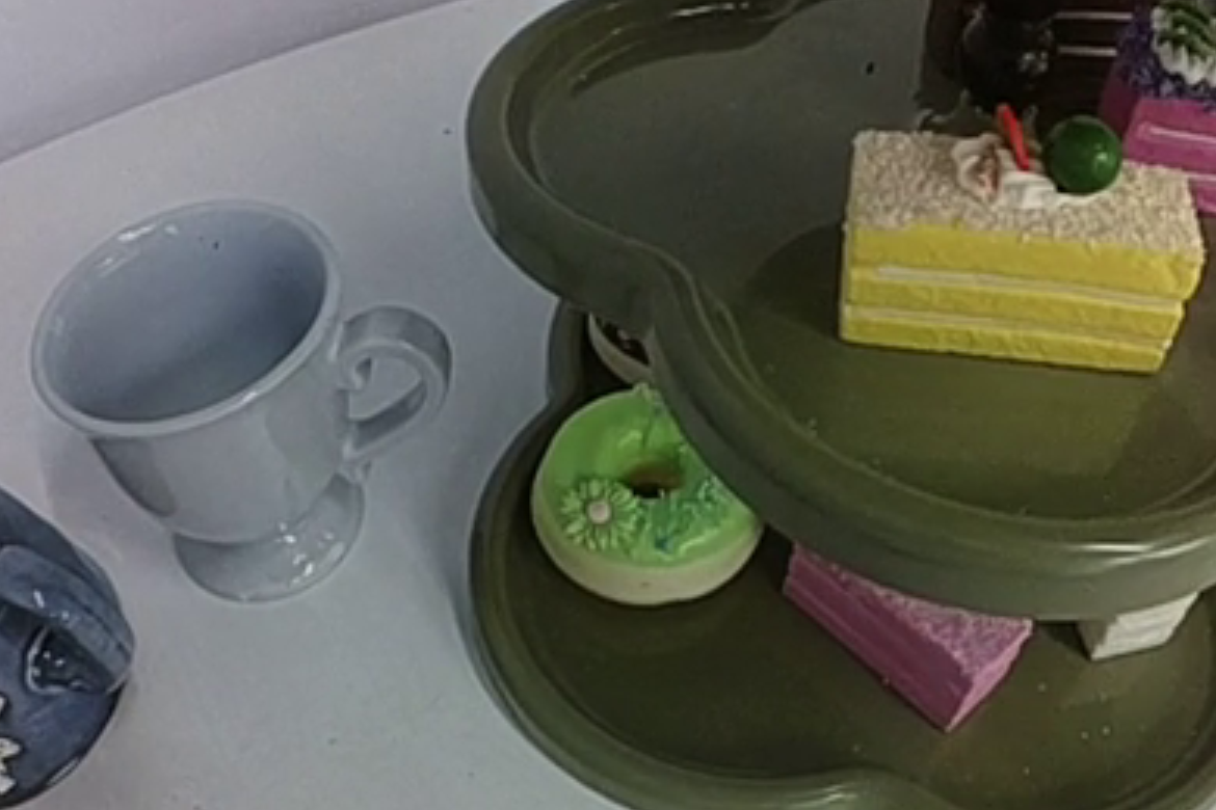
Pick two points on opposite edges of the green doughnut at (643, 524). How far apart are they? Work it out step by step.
Physical size ≈ 6.5 cm
Edge pixels: (563, 425), (699, 596)
Size in the image = √((699 - 563)² + (596 - 425)²) = 218 px
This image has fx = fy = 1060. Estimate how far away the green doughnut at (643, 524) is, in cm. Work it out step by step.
Distance from the camera = focal length × physical size / size in the image = 1060 × 6.5 / 218 = 31.6 cm
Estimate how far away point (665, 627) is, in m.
0.303
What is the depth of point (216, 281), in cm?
28.5
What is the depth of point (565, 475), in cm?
30.7
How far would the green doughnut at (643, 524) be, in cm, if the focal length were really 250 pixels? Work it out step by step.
Distance from the camera = focal length × physical size / size in the image = 250 × 6.5 / 218 = 7.5 cm
